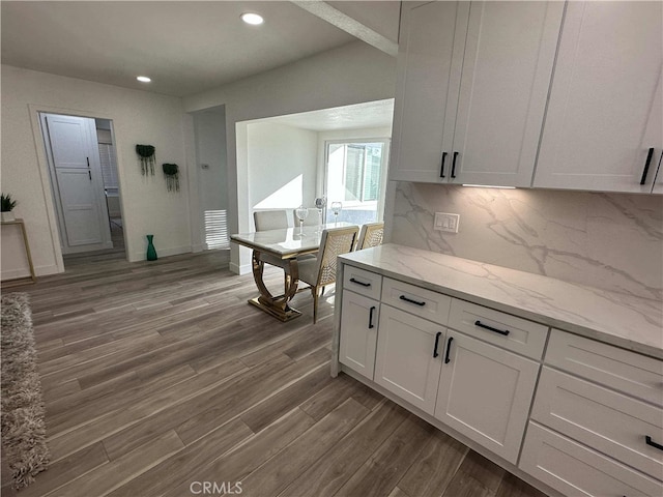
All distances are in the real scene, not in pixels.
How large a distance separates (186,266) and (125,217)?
119cm

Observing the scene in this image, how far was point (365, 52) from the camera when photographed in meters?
2.44

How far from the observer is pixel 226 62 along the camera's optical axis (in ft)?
9.99

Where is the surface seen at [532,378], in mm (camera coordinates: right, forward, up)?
(875, 1289, -565)

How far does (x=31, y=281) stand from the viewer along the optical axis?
377 centimetres

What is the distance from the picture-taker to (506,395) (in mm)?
1380

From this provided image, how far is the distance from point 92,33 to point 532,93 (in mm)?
3333

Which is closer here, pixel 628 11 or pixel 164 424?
pixel 628 11

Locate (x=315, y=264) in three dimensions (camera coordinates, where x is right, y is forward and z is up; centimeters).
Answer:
(-16, 288, -16)

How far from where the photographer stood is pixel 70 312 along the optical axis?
3.00 meters

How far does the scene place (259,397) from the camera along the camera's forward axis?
196 centimetres

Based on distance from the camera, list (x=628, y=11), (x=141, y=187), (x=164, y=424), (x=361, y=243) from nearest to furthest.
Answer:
(x=628, y=11), (x=164, y=424), (x=361, y=243), (x=141, y=187)

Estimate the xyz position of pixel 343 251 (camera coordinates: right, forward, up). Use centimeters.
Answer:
(12, 297, -3)

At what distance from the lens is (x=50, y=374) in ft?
6.86

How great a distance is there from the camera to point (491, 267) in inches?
70.8

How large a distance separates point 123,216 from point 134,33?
9.63 ft

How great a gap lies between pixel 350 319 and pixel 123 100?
182 inches

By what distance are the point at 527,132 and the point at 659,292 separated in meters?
0.97

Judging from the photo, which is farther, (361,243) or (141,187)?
(141,187)

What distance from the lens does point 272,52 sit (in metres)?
2.77

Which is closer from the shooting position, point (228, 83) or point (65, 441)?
point (65, 441)

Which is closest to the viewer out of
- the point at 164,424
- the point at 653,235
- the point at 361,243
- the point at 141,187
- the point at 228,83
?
the point at 653,235

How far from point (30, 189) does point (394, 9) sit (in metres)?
4.65
